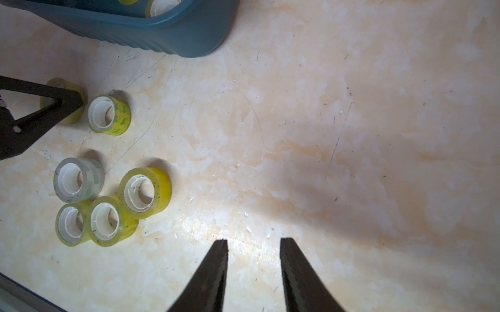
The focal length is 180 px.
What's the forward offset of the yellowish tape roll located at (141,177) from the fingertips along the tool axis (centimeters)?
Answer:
8.8 cm
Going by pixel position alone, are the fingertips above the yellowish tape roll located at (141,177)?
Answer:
no
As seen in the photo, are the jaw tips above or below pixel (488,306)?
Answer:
above
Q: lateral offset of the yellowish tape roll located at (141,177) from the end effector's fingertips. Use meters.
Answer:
0.113 m left
